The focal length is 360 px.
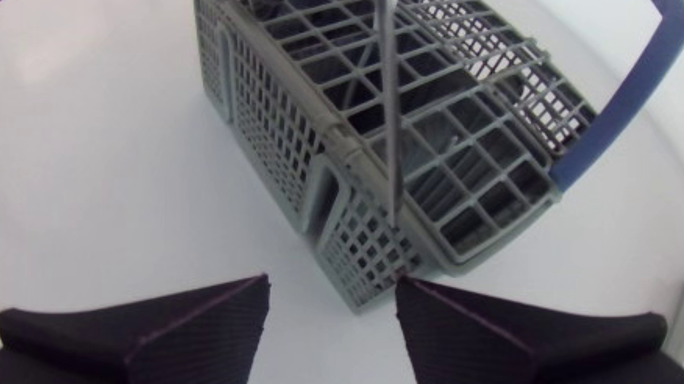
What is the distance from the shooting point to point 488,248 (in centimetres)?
10.5

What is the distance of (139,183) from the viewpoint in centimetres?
21.4

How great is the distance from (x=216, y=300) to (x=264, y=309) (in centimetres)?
4.0

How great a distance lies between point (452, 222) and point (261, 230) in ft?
0.455

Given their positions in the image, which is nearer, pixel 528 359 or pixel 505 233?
pixel 528 359

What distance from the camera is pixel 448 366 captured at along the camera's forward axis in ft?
0.253

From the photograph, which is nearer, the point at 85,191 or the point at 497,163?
the point at 497,163

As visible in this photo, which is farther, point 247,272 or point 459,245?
point 247,272

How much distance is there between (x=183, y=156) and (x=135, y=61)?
4.80 inches

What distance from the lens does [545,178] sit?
122 mm

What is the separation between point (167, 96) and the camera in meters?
0.252

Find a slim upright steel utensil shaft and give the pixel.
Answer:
(384, 69)

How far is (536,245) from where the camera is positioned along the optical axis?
25.5 centimetres

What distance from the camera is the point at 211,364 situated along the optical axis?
0.076 m

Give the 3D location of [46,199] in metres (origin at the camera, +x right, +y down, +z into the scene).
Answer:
(-0.213, 0.005, 0.191)

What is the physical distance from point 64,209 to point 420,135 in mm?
233

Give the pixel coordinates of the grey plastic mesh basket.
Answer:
[274,114]

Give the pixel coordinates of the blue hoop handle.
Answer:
[666, 44]

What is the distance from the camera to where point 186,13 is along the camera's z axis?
304 millimetres

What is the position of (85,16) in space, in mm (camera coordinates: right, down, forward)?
(-285, -196, 282)
